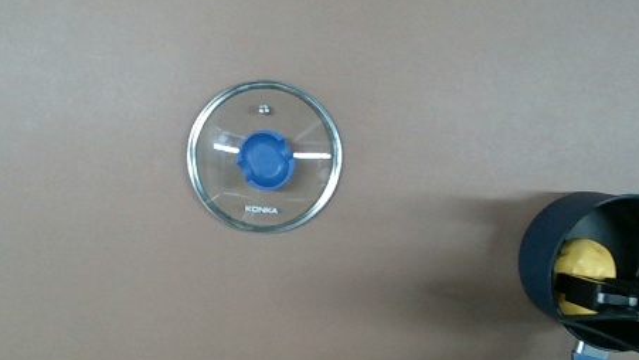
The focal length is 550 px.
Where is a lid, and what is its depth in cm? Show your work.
Pixel: (265, 156)
Edges: (187, 156), (340, 156)
Size in pixels = 340 - 187 = 153 px
Physical size ≈ 17.3 cm
Depth = focal length · physical size / size in pixels = 550 · 17.3 / 153 = 62.2 cm
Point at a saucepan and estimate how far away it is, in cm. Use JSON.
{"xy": [541, 258], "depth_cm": 59.8}
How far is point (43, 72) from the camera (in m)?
0.602
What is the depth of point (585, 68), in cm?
62.9
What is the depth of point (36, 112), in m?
0.607
